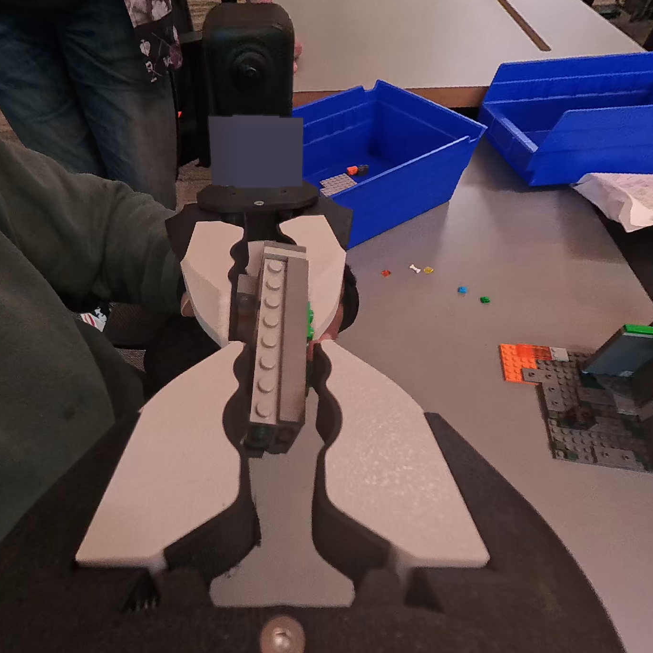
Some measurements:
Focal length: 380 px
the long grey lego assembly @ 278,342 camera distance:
13.1 cm
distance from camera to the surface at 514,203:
63.5 cm
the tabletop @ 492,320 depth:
47.6 cm
